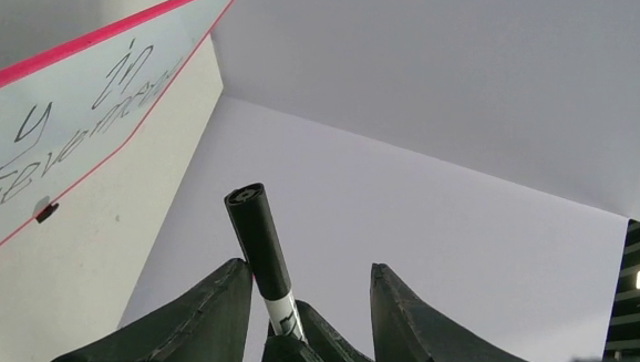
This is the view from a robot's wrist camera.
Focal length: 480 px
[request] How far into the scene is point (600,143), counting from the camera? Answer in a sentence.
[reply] It's roughly 0.831 m from the lens.
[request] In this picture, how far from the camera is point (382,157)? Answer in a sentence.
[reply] I'd say 1.060 m.
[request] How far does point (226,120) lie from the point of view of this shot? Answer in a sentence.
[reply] I'd say 1.077 m.
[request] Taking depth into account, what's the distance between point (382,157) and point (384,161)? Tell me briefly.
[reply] Best guess: 0.009 m.
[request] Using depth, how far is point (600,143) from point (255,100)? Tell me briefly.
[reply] Close to 0.690 m.
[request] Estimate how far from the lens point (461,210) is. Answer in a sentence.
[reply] That's 1.013 m.
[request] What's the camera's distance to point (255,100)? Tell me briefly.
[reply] Around 1.083 m.
